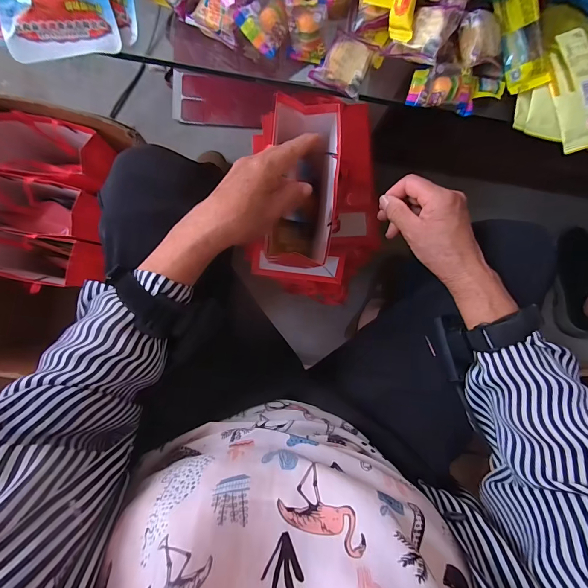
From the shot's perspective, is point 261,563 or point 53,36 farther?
point 53,36

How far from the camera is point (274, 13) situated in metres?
0.32

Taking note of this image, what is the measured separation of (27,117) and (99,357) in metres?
0.49

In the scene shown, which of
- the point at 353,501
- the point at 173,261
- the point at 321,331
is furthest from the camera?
the point at 321,331

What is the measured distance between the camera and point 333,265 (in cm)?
66.9

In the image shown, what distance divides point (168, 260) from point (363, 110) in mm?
509

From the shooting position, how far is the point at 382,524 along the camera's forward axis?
0.21 metres

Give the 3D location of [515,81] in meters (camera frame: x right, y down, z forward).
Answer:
(0.228, -0.218, 0.335)

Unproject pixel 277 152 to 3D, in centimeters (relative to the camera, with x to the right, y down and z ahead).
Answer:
(-1.5, -13.2, 30.5)

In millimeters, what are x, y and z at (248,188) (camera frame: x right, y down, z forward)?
(-40, -93, 287)

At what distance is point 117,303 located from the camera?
0.27 metres

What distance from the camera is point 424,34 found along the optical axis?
302mm

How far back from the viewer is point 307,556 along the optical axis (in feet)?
0.66

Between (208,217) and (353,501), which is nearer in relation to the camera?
(353,501)

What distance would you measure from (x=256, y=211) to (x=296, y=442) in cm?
21.0

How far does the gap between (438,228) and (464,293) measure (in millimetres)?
68

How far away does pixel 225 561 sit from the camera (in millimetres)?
186

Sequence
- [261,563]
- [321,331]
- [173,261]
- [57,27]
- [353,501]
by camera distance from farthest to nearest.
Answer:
[321,331] → [57,27] → [173,261] → [353,501] → [261,563]

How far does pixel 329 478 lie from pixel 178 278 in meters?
0.20

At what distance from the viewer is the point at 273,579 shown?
189mm

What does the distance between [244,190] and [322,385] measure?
10.65 inches

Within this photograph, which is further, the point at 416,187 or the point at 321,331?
the point at 321,331

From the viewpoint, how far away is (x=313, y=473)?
24.3 centimetres
